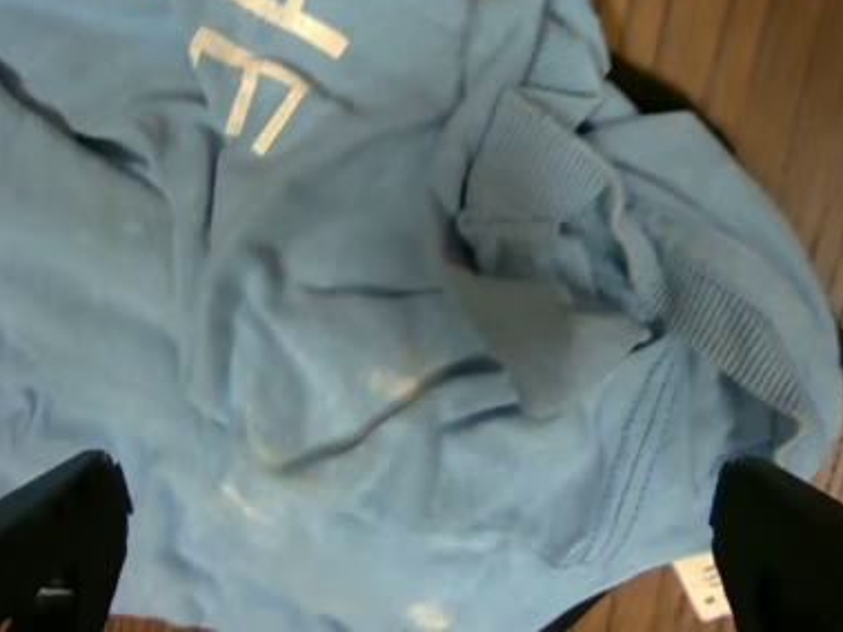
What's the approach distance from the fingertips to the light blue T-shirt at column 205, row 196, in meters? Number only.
0.082

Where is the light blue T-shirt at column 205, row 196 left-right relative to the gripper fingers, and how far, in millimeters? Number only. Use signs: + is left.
49

